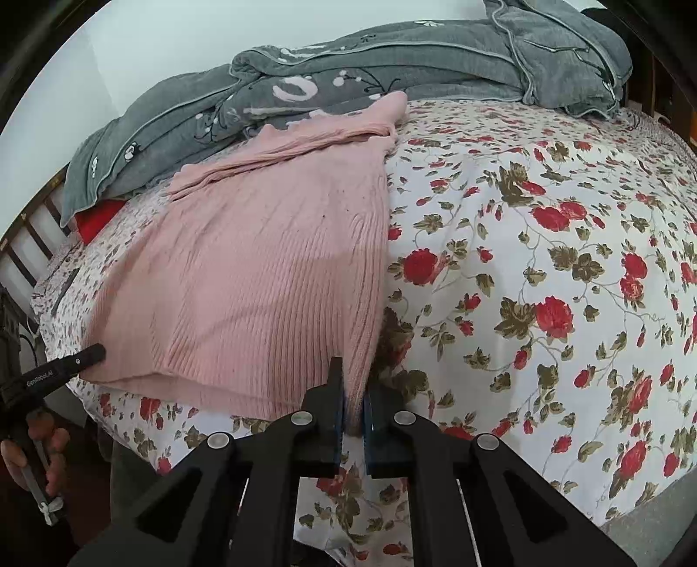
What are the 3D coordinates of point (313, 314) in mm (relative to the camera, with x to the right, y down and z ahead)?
(-19, 8, 128)

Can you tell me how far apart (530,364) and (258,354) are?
0.129 m

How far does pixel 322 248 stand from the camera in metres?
0.146

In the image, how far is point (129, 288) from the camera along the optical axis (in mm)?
203

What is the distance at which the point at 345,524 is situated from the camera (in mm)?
91

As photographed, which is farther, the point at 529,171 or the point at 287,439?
the point at 529,171

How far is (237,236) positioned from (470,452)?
19.4 cm

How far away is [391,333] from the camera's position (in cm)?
11.8

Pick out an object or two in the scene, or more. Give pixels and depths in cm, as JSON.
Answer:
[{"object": "sleeve", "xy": [279, 153], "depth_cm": 29.1}]

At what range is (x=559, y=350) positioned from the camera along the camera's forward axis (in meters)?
0.092

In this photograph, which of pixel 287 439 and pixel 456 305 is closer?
pixel 287 439

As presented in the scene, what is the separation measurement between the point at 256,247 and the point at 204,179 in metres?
0.255

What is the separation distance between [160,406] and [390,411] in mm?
180

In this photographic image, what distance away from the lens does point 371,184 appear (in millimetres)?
176

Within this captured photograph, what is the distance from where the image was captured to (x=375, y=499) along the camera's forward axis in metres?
0.093

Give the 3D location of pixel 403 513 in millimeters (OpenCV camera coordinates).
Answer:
(21, 92, 87)

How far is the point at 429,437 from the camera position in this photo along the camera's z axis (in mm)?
67

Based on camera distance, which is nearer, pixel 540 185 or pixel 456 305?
pixel 456 305
